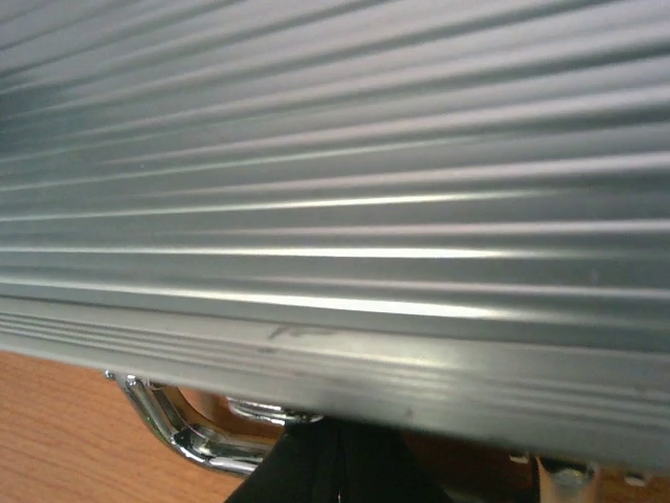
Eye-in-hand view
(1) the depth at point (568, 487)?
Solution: Around 7.0 cm.
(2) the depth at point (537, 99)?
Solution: Around 7.5 cm.
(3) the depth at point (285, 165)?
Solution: Around 9.1 cm.
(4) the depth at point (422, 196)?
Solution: Around 7.8 cm.
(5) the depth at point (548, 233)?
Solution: Around 6.9 cm.
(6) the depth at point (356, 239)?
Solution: Around 8.0 cm.
